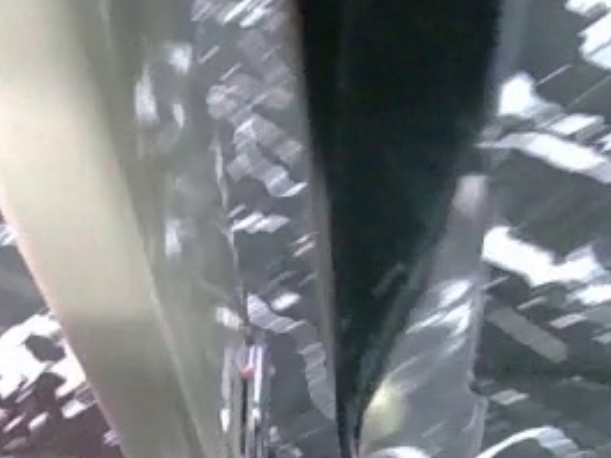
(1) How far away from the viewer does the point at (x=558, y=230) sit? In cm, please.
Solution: 29.2 cm.
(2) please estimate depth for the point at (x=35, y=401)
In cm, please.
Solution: 33.4 cm.
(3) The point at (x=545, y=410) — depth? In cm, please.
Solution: 28.2 cm.
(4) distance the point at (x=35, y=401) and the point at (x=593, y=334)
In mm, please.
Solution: 201 mm.
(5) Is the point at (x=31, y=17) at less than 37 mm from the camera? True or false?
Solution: False.
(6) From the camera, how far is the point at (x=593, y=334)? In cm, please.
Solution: 28.3 cm.
